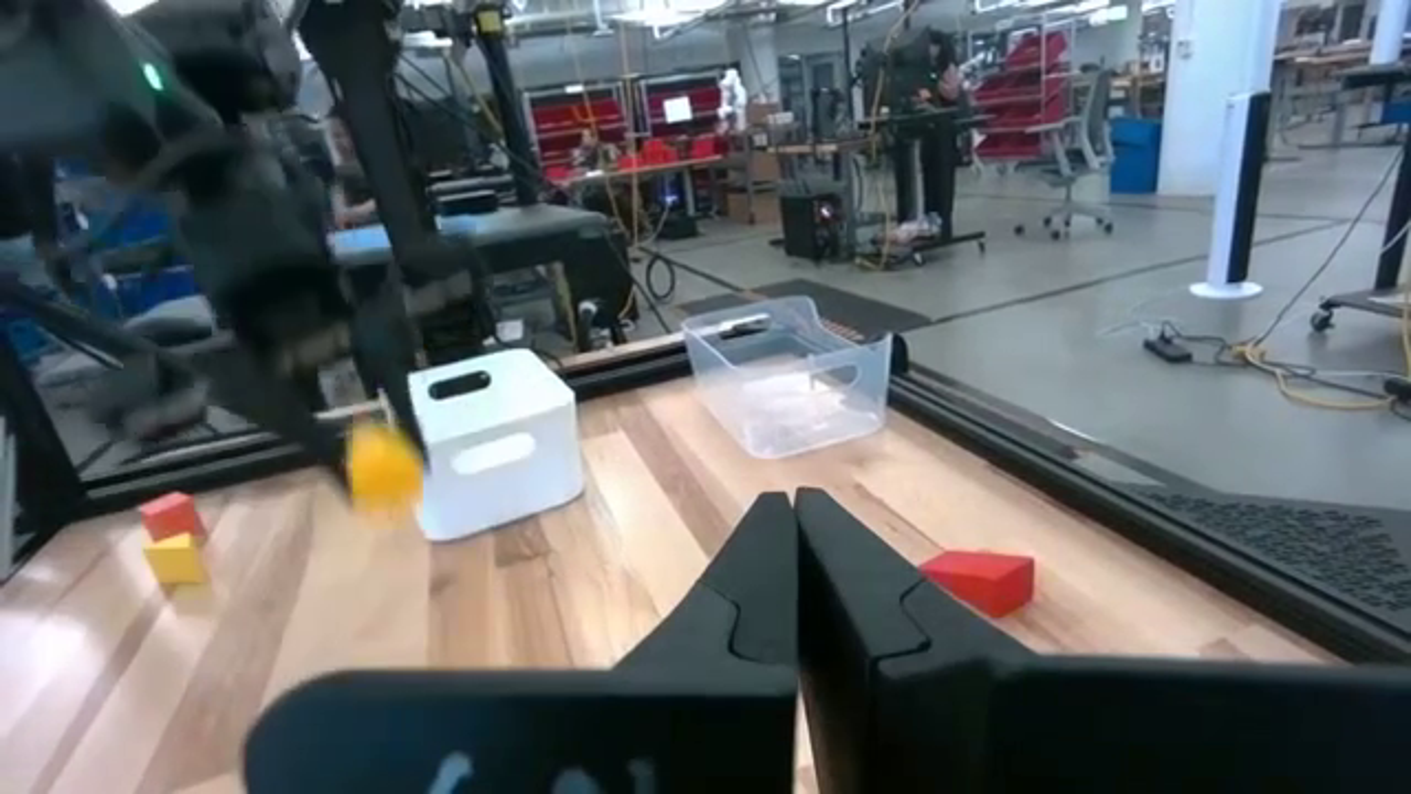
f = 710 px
Is the yellow cylinder located at [384, 466] wider than 6 cm across?
No.
The red wedge located at [979, 578] doesn't move. Which way, right or left, does the white bin located at [497, 442] need to travel in the image to reach it?
right
Compared with the yellow cylinder located at [384, 466], which side is the red wedge located at [979, 578] on in the image, left or right?
right
Starting at the white bin located at [497, 442] in the picture, would you move down or up to reach the red wedge located at [979, 578]?
down
Taking the white bin located at [497, 442] as the reference, is the yellow cylinder located at [384, 466] closer or farther from the camera's point of view?
closer
